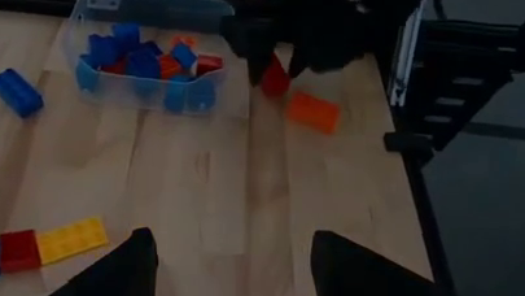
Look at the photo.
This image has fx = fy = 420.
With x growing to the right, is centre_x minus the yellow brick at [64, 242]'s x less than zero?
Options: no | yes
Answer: no
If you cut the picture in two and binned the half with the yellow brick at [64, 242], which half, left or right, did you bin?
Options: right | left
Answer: left
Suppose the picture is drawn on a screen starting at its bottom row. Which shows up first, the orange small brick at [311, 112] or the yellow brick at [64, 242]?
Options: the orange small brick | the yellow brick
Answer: the yellow brick
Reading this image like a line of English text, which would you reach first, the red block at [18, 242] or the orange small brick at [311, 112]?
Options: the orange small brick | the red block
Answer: the red block
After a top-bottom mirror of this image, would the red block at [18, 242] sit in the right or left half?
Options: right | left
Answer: left
